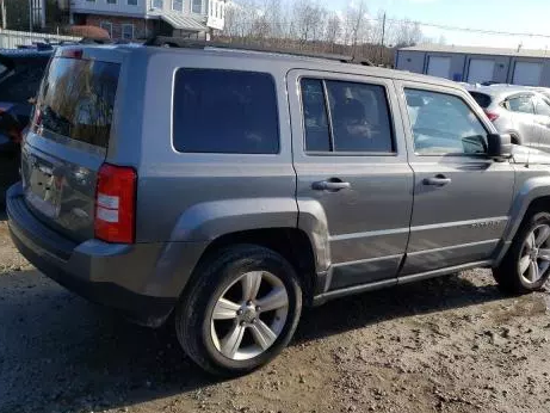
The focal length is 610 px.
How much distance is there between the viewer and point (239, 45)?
3.84 meters

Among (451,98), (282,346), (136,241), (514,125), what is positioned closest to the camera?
(136,241)

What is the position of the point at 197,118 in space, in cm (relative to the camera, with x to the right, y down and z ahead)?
(-42, -48, 336)

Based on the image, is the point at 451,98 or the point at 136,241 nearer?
the point at 136,241

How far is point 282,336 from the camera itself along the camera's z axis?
3809 mm

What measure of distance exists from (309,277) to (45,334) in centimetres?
179

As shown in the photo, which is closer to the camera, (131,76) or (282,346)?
(131,76)

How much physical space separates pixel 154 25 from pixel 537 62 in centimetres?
3586

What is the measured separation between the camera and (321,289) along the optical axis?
393 centimetres

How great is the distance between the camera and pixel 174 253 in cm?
324

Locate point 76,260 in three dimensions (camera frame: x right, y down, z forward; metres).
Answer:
(-1.04, 0.29, 3.26)

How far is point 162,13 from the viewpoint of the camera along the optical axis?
189 ft

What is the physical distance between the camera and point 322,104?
3865 mm

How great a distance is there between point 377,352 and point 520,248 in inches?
72.6

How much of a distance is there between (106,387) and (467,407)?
209 centimetres

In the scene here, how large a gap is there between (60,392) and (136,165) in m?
1.38

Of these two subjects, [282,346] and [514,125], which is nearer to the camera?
[282,346]

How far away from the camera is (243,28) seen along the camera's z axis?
74564mm

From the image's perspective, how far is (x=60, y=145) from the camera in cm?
363

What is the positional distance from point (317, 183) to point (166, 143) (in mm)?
977

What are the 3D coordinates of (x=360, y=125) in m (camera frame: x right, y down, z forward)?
(0.57, -0.53, 4.06)

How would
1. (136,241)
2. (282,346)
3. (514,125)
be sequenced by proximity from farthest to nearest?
1. (514,125)
2. (282,346)
3. (136,241)

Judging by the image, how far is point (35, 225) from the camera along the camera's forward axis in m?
3.75
